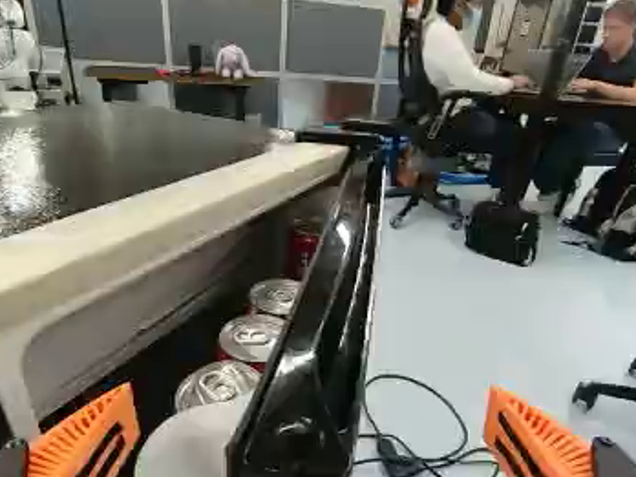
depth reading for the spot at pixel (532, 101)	2.25 metres.
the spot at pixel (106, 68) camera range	3.02 metres.
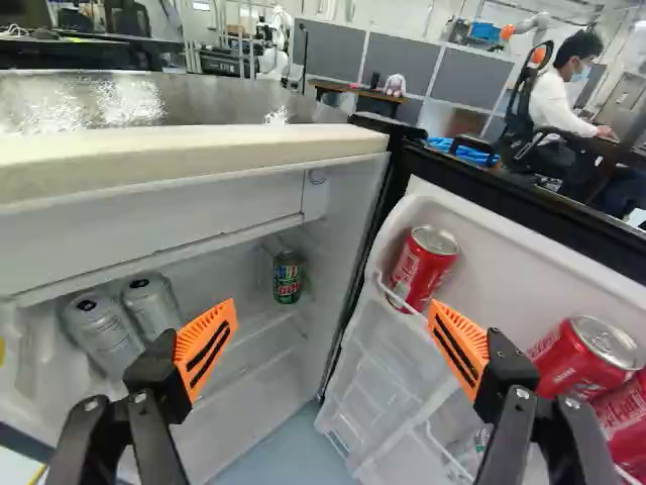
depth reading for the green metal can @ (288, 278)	0.51 metres.
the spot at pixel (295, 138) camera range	0.22 metres.
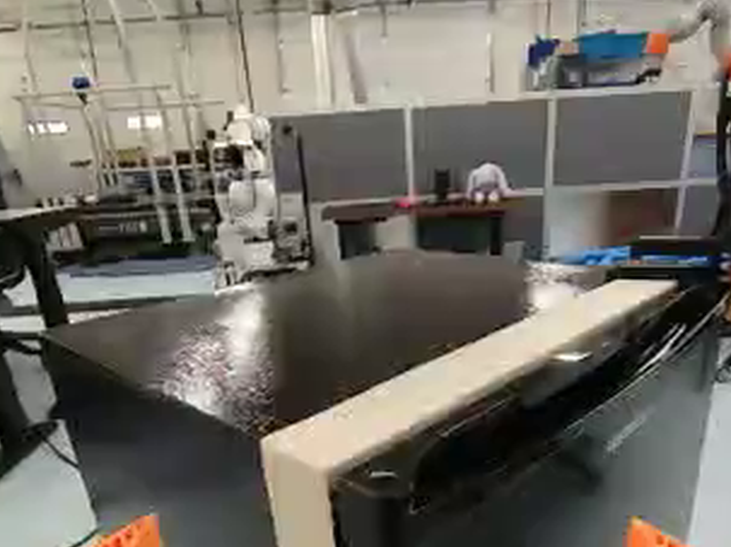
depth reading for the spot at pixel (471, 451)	0.27 metres.
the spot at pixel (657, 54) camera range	3.90 metres.
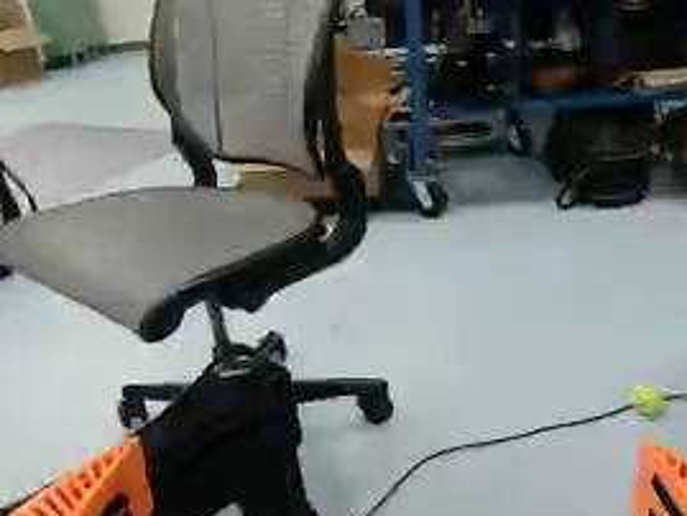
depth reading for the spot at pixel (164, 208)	1.16 metres.
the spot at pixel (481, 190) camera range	2.58 metres.
